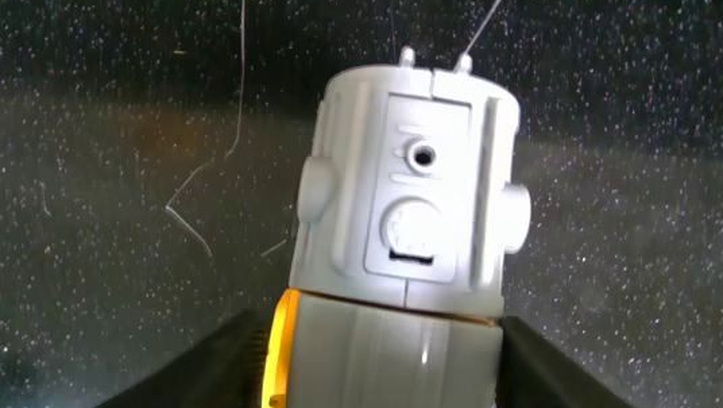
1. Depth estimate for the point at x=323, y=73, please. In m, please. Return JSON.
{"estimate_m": 0.167}
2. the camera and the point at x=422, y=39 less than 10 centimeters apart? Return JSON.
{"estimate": false}
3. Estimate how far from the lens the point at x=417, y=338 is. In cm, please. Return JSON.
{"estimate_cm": 7.8}
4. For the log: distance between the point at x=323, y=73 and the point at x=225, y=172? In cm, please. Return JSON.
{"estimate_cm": 5.2}
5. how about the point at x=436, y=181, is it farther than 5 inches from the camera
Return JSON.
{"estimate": false}
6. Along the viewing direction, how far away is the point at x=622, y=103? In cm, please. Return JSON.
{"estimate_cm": 16.9}
